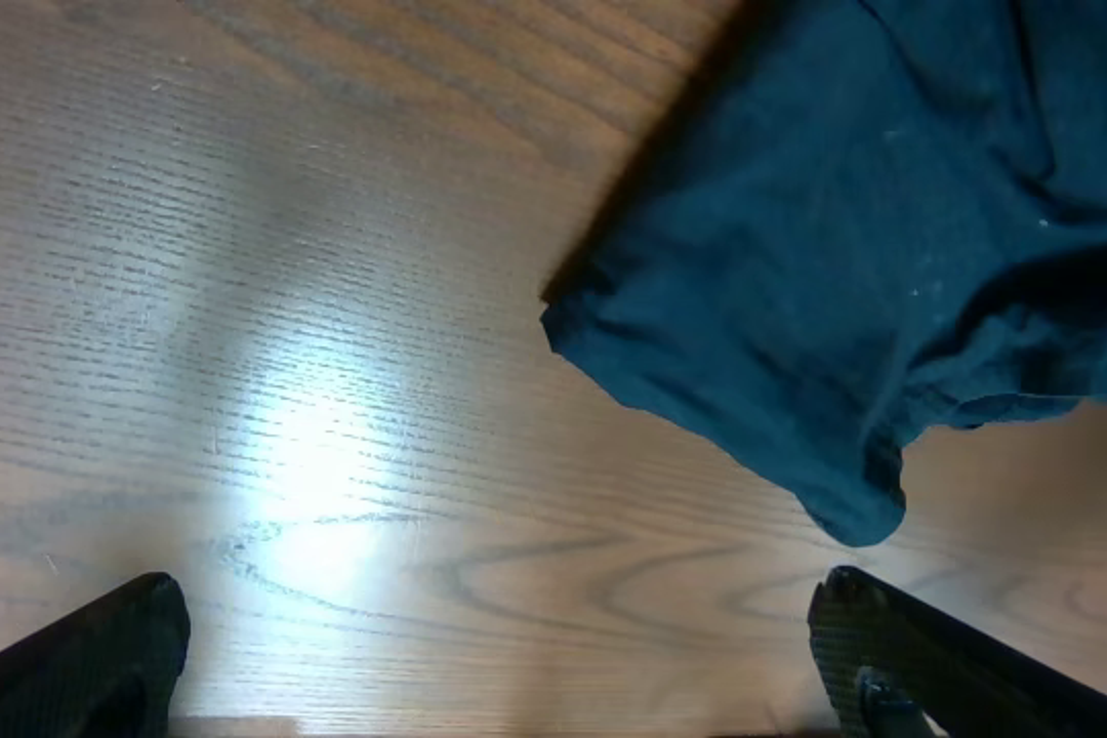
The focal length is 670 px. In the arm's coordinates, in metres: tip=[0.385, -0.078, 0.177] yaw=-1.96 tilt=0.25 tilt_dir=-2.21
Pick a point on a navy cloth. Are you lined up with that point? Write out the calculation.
Navy cloth: at (862, 279)
Spot straight below the gripper: (384, 220)
Offset right in the image ≈ 0.215 m
Offset up in the image ≈ -0.037 m
Image right, in the arm's axes = (cos(yaw), sin(yaw)) = (cos(-1.96), sin(-1.96)) = (-0.379, -0.925)
Image up, in the arm's axes = (-sin(yaw), cos(yaw)) = (0.925, -0.379)
Move = offset right × image right + offset up × image up = 0.215 × (-0.379, -0.925) + (-0.037) × (0.925, -0.379) = (-0.116, -0.185) m
New position = tip + move = (0.385, -0.078) + (-0.116, -0.185) = (0.269, -0.263) m
Distance to move = √((-0.116)² + (-0.185)²) = 0.218 m
Lined up (within 0.02 m)? 0.218 ≥ 0.02, so no
